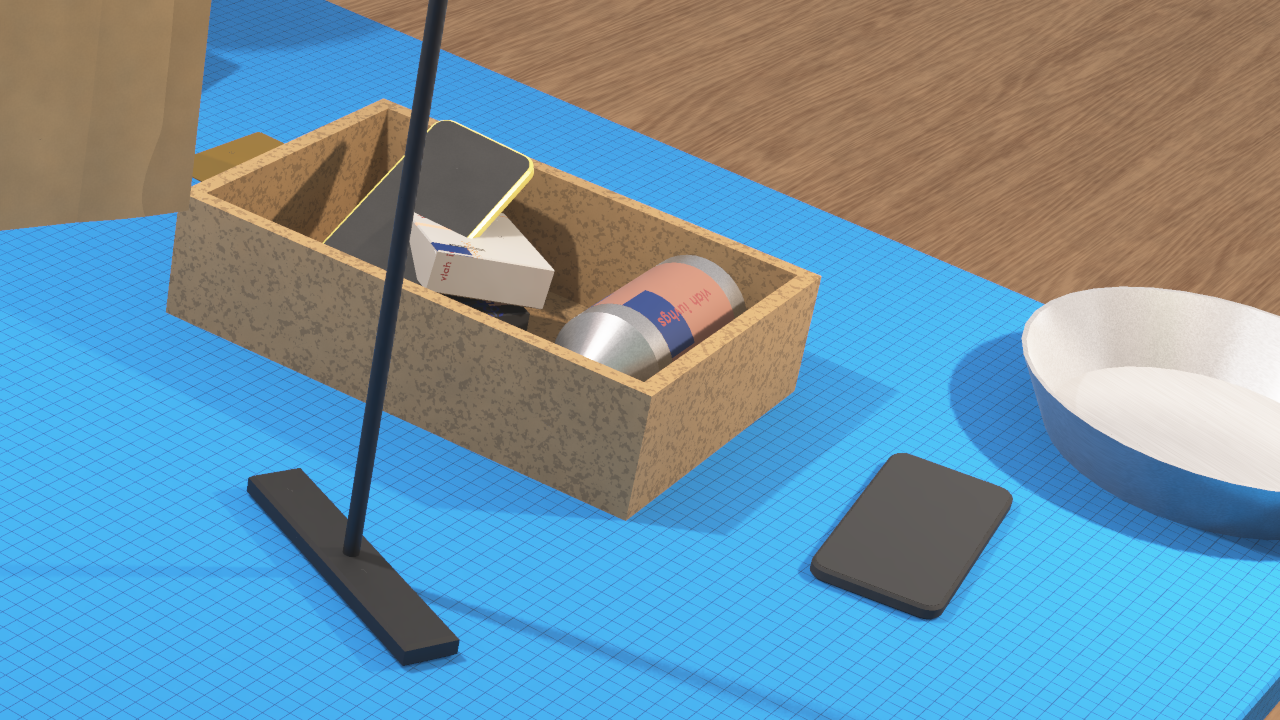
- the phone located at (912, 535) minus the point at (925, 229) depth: -1.97 m.
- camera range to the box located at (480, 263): 1.57 m.
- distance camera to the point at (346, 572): 1.37 m.
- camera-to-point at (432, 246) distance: 1.56 m.
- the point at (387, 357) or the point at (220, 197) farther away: The point at (220, 197).
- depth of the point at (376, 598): 1.35 m.
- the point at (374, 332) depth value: 1.52 m.
